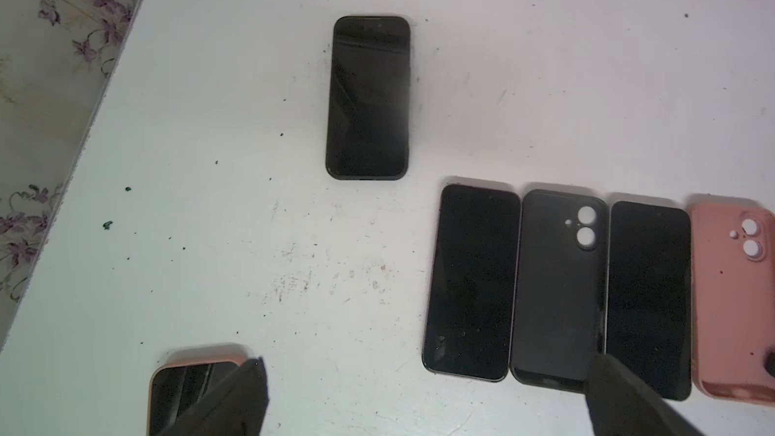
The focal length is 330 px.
Suppose the gripper grabbed at its current spot and missed the dark-cased phone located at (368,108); from the camera's view, was the miss to the right or left of the dark-cased phone? right
Dragging the salmon-pink phone case located at (740,299) to the right in the image: toward the centre or away from the centre? away from the centre
In the camera image, which side of the dark-cased phone, left or right, is the one nearer the gripper? right
